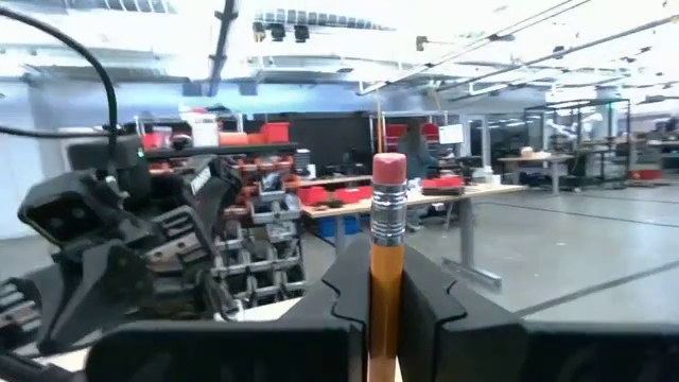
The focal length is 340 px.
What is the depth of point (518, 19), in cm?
406.1
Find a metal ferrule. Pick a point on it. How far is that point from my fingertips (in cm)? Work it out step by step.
Where the fingertips would meet: at (373, 251), depth ≈ 10.9 cm
Metal ferrule: at (389, 202), depth ≈ 7.4 cm
Forward = object depth - fingertip depth = 7.4 - 10.9 = -3.5 cm
Right of the fingertips ≈ 0.0 cm
Down from the fingertips ≈ -1.6 cm
Straight-line distance = √(forward² + right² + down²) = √((-3.5)² + 0.0² + (-1.6)²) = 3.8 cm
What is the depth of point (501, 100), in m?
5.09
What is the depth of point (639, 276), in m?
2.59
